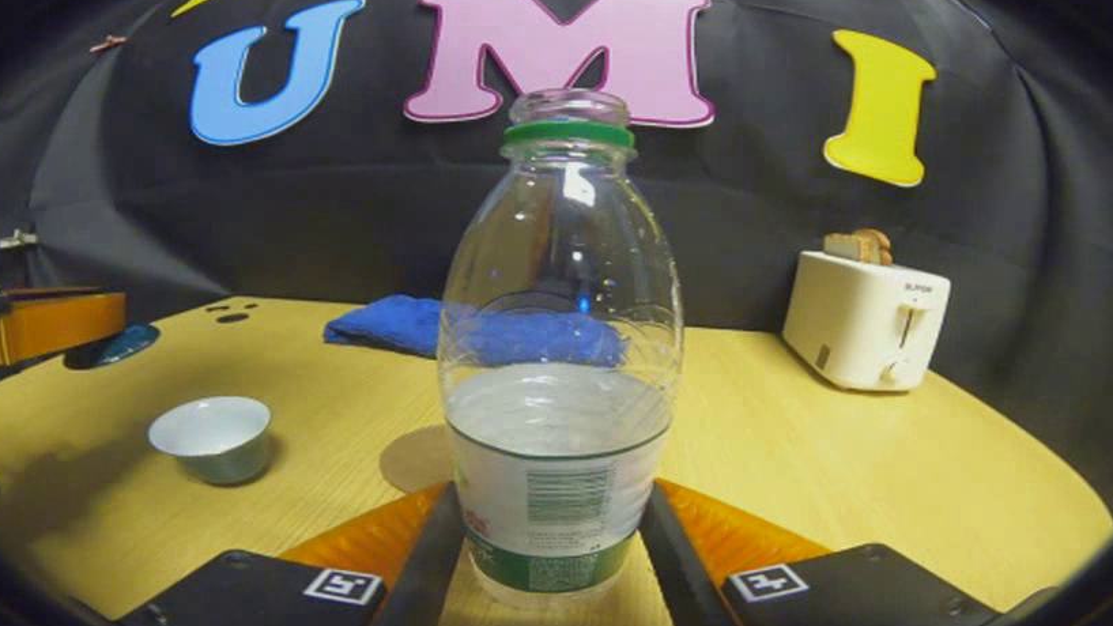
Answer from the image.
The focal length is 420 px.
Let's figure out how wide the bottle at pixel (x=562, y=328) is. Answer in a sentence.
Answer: A gripper closing on the bottle at pixel (x=562, y=328) needs an opening of about 6.2 cm.
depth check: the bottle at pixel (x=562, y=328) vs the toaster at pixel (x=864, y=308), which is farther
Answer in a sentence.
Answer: As for the bottle at pixel (x=562, y=328) and the toaster at pixel (x=864, y=308), the farther away is the toaster.
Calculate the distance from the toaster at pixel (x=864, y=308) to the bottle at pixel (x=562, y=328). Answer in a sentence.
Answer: The distance from the toaster at pixel (x=864, y=308) to the bottle at pixel (x=562, y=328) is 44.3 cm.
